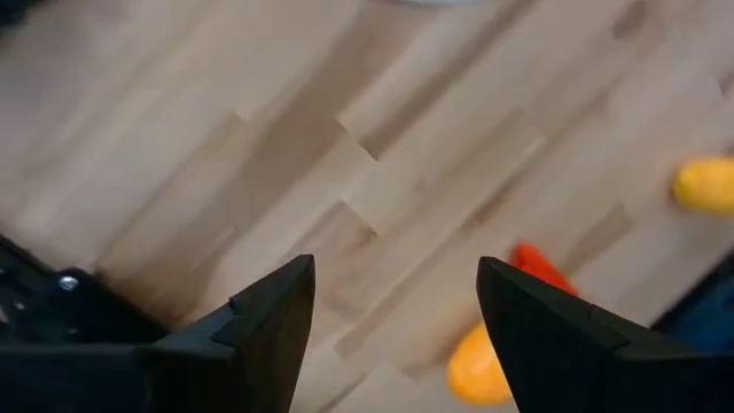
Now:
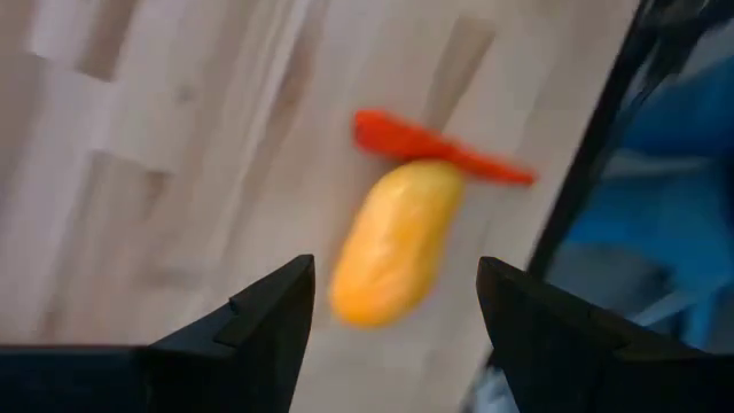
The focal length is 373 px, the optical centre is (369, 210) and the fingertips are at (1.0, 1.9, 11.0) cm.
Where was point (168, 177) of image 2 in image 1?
[375, 236]
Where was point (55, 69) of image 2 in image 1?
[347, 139]
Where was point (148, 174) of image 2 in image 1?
[364, 229]
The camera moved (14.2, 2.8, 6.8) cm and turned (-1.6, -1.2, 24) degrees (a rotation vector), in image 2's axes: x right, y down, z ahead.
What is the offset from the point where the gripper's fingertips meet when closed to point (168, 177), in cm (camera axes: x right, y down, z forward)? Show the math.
In image 1: (375, 236)
Lens distortion: small
Corrected for the turn = (375, 236) rotated by (1.6, 1.2, -24) degrees = (390, 220)
Disparity in x = 390 - 168 = 222 px
Pixels from centre = 390 - 369 = 21 px
Depth = (focal length * move right - pixels from centre * move ahead) / disparity = (373 * 14.2 - 21 * 6.8) / 222 = (5296.6 - 142.8) / 222 = 5153.8 / 222 = 23.2 cm
Right of the camera ~ -12.7 cm
Down from the camera ~ -2.1 cm
Offset = (right, down, depth) - fingertips = (-12.7, -2.1, 23.2) - (1.0, 1.9, 11.0) = (-13.7, -4.0, 12.2) cm
Between the fingers? no
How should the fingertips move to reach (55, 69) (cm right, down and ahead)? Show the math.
In image 1: (347, 139)
Lens distortion: small
Corrected for the turn = (347, 139) rotated by (1.6, 1.2, -24) degrees = (325, 142)
Disparity in x = 325 - 55 = 270 px
Pixels from centre = 325 - 369 = -44 px
Depth = (focal length * move right - pixels from centre * move ahead) / disparity = (373 * 14.2 - (-44) * 6.8) / 270 = (5296.6 - (-299.2)) / 270 = 5595.8 / 270 = 20.7 cm
Right of the camera ~ -17.7 cm
Down from the camera ~ -7.9 cm
Offset = (right, down, depth) - fingertips = (-17.7, -7.9, 20.7) - (1.0, 1.9, 11.0) = (-18.7, -9.8, 9.7) cm
Between the fingers? no
